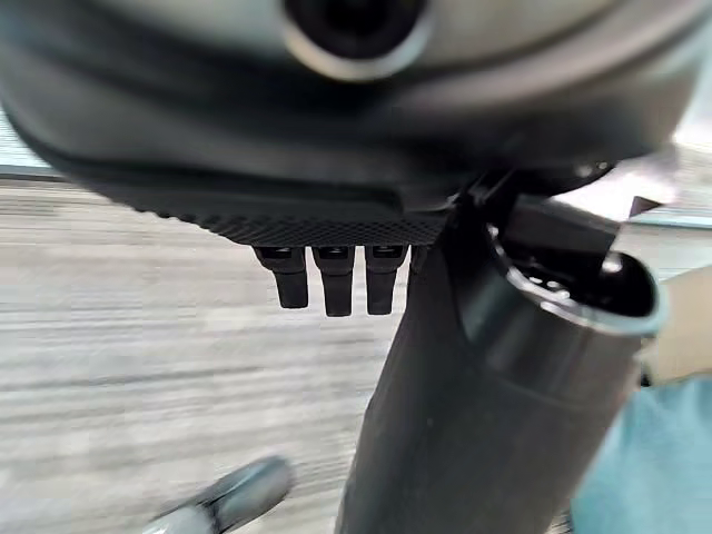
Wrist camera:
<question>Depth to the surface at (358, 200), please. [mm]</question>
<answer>64 mm</answer>
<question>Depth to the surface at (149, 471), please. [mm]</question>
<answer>546 mm</answer>
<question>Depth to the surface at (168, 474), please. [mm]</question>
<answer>550 mm</answer>
